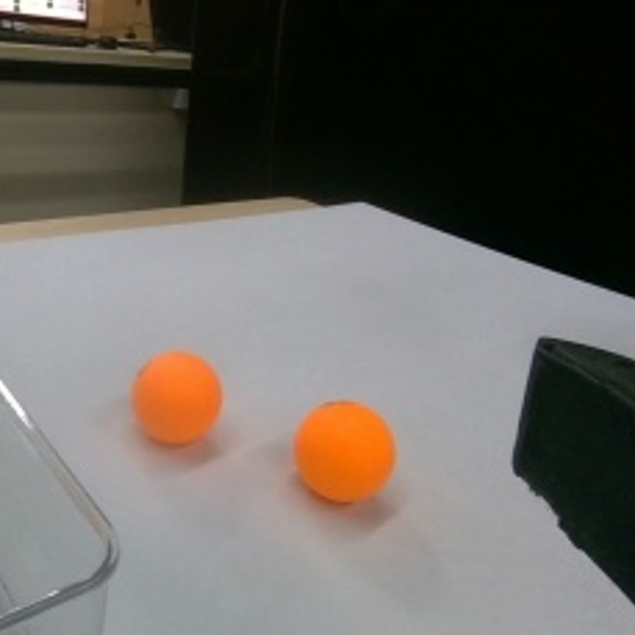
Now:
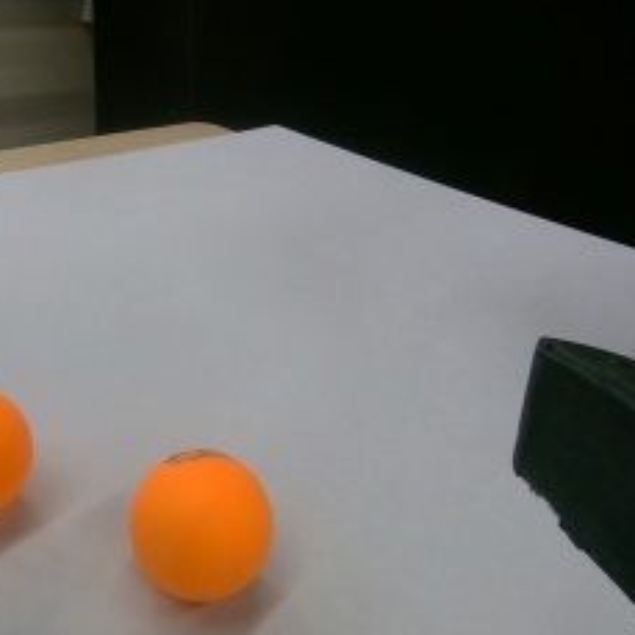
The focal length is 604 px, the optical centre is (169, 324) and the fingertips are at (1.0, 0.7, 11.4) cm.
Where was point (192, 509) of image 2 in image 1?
[340, 435]
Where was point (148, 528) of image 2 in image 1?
[311, 445]
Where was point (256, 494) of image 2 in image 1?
[384, 431]
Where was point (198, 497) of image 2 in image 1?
[344, 428]
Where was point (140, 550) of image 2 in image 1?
[302, 464]
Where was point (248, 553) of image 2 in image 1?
[378, 468]
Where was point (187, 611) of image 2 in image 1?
[332, 509]
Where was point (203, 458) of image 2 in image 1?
[347, 404]
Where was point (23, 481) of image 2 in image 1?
[215, 420]
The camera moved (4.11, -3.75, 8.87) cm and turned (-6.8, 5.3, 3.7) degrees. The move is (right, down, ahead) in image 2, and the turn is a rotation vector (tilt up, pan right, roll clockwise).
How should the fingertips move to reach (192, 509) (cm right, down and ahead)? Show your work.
In image 1: (340, 435)
Lens distortion: small
With the camera's turn undone = (340, 435) rotated by (6.8, -5.3, -3.7) degrees = (283, 352)
Parallax in y = 352 - 509 = -157 px
Pixels from centre = 352 - 324 = 28 px
Depth = (focal length * move down - pixels from centre * move ahead) / parallax = (604 * (-3.75) - 28 * 8.87) / (-157) = (-2265 - 248.36) / (-157) = -2513.36 / (-157) = 16.0 cm
Right of the camera = (x - centre x) * depth / focal length = (192 - 169) * 16.0 / 604 = 0.6 cm
Down from the camera = (y - centre y) * depth / focal length = (509 - 324) * 16.0 / 604 = 4.9 cm
From the fingertips = (right, down, depth) - fingertips = (0.6, 4.9, 16.0) - (1.0, 0.7, 11.4) = (-0.4, 4.2, 4.6) cm
If I closed now, would that point be between the fingertips? no
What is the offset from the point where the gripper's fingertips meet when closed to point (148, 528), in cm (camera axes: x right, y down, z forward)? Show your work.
In image 1: (311, 445)
Lens distortion: small
With the camera's turn undone = (311, 445) rotated by (6.8, -5.3, -3.7) degrees = (256, 363)
Parallax in y = 363 - 528 = -165 px
Pixels from centre = 363 - 324 = 39 px
Depth = (focal length * move down - pixels from centre * move ahead) / parallax = (604 * (-3.75) - 39 * 8.87) / (-165) = (-2265 - 345.93) / (-165) = -2610.93 / (-165) = 15.8 cm
Right of the camera = (x - centre x) * depth / focal length = (148 - 169) * 15.8 / 604 = -0.5 cm
Down from the camera = (y - centre y) * depth / focal length = (528 - 324) * 15.8 / 604 = 5.3 cm
From the fingertips = (right, down, depth) - fingertips = (-0.5, 5.3, 15.8) - (1.0, 0.7, 11.4) = (-1.5, 4.6, 4.4) cm
If I closed now, would that point be between the fingertips? no
